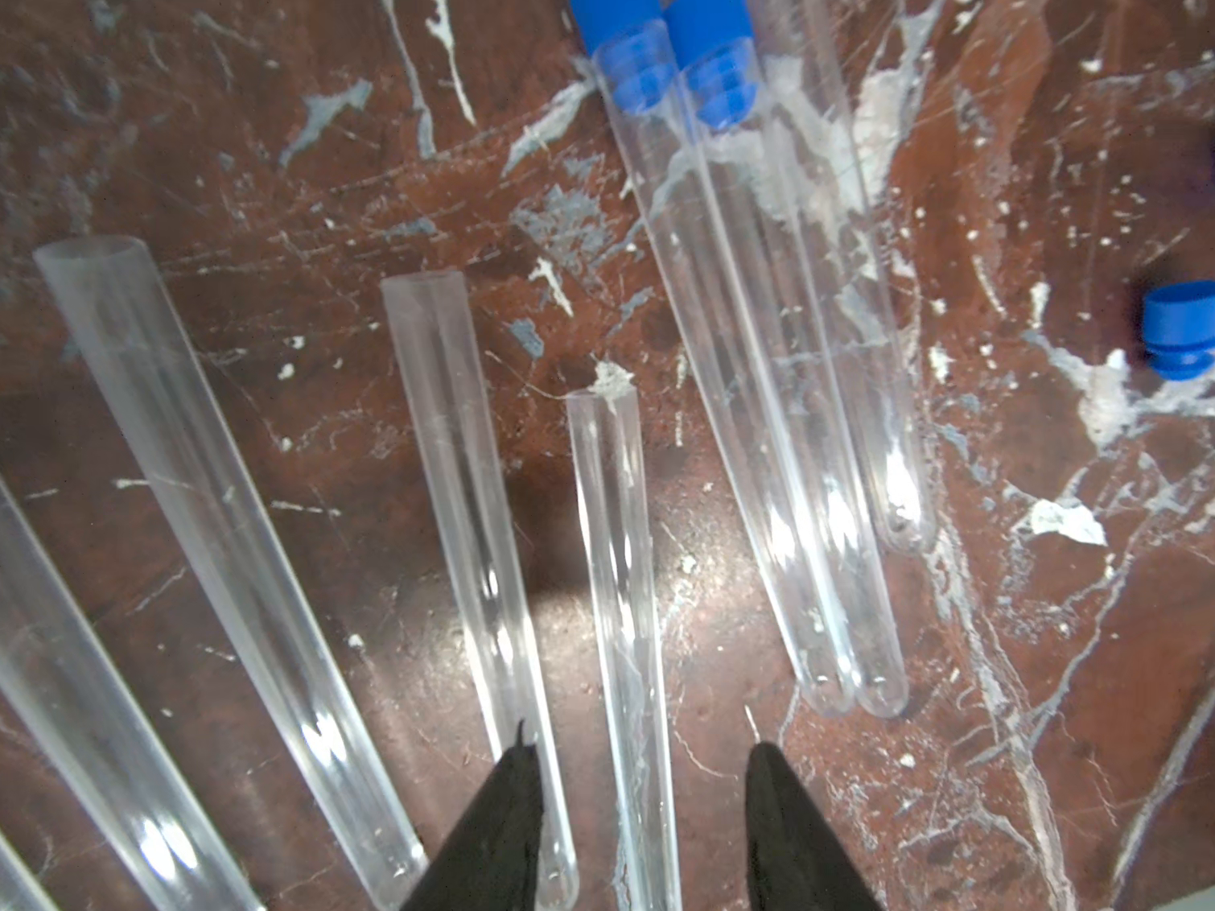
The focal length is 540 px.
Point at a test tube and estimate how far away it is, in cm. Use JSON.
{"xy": [437, 357], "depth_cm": 11.5}
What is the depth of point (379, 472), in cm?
11.9
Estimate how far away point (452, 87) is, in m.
0.11
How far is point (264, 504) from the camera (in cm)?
11.7
